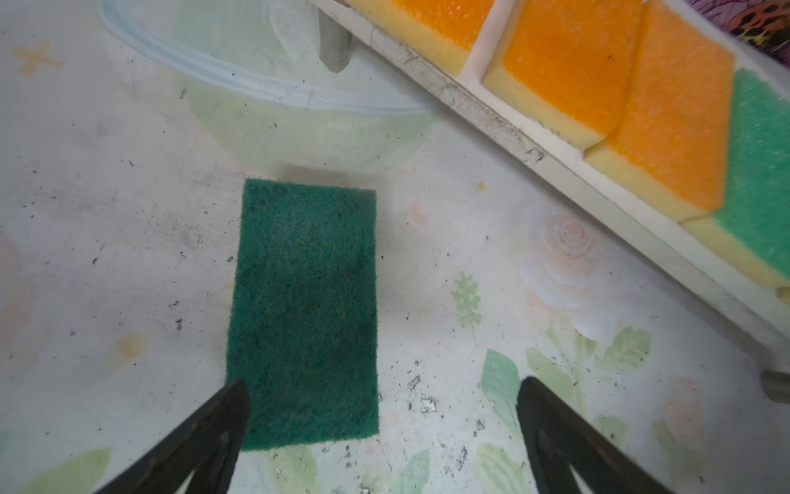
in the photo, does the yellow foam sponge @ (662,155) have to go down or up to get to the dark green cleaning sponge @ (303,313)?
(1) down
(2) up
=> 1
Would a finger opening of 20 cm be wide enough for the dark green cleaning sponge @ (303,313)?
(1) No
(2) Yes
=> 2
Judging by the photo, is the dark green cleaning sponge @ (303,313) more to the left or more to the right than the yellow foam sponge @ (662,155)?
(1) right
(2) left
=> 2
